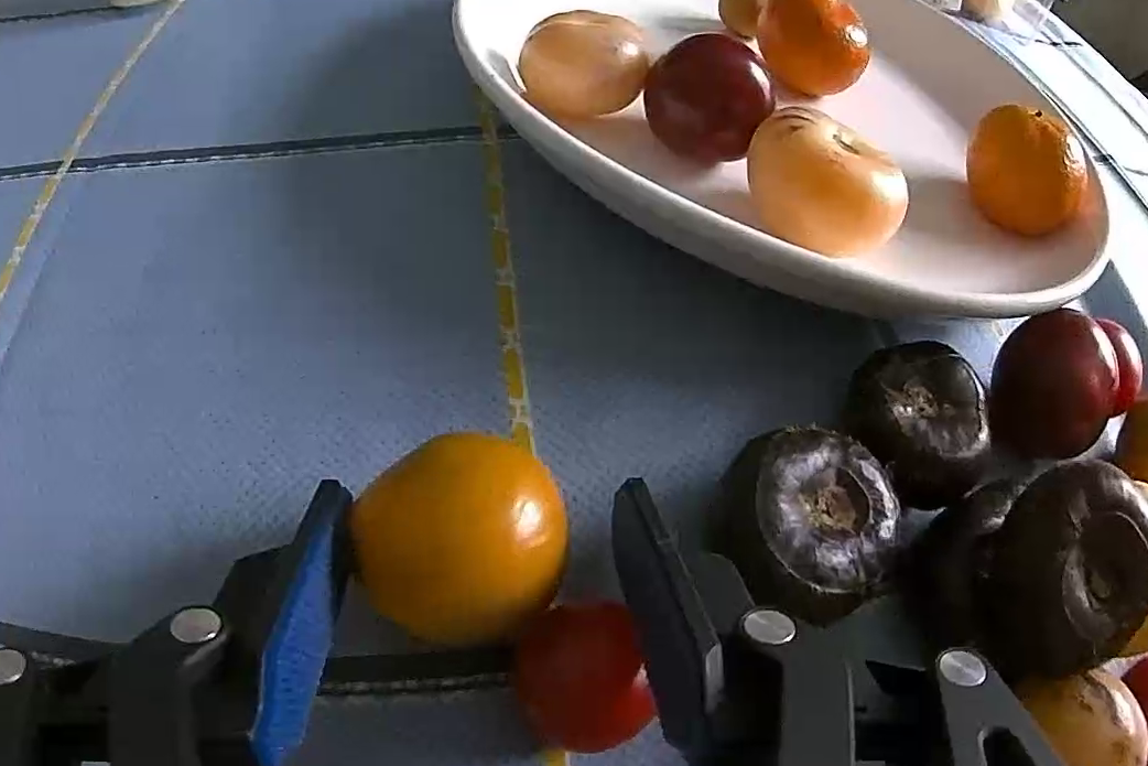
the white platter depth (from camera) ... 258 mm
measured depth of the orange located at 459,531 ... 101 mm
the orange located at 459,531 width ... 35 mm
